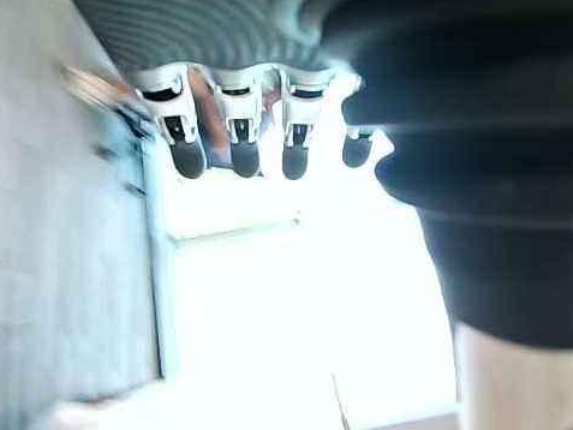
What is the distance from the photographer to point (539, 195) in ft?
0.210

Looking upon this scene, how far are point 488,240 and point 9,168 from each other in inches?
48.95

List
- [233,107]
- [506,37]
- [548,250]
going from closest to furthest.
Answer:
[506,37]
[548,250]
[233,107]

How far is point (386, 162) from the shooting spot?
0.258 feet

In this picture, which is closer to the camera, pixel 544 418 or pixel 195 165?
pixel 544 418

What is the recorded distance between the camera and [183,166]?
0.164 meters

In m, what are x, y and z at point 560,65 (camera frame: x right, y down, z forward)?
(0.039, -0.021, 0.054)

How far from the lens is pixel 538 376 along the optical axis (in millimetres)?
88

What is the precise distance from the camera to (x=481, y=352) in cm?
9.2

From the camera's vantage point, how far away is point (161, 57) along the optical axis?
0.085m

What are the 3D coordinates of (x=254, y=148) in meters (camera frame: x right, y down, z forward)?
(-0.017, -0.034, 0.182)

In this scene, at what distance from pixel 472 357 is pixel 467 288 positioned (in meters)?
0.020

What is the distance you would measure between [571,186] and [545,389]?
53 millimetres

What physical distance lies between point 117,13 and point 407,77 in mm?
59

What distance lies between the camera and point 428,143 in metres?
0.071

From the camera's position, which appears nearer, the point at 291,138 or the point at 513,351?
the point at 513,351

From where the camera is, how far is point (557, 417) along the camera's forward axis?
90mm

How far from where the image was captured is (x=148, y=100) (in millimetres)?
113

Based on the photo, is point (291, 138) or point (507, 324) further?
point (291, 138)

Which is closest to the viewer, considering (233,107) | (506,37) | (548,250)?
(506,37)

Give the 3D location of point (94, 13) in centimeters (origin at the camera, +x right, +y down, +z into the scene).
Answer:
(-4.0, -4.2, 7.3)

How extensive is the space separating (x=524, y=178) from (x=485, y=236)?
0.058 ft
